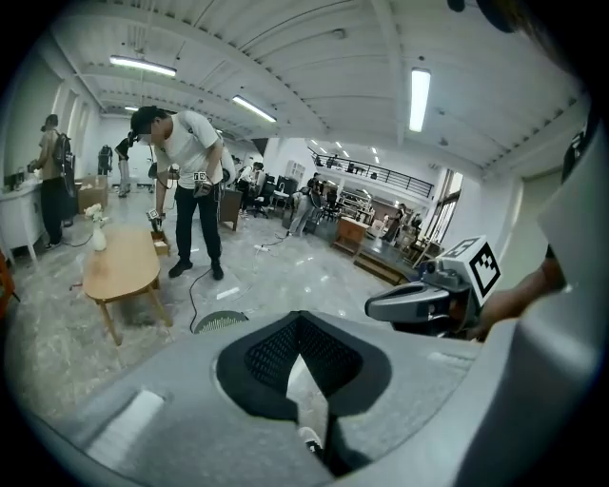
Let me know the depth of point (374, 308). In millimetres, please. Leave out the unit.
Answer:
164
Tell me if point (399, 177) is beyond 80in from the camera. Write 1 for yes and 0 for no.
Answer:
1
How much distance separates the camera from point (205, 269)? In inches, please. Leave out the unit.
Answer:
55.4
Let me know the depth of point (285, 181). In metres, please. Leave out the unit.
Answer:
4.201
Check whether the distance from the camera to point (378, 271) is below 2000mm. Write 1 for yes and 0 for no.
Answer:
0
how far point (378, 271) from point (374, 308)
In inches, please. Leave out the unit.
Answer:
111.4
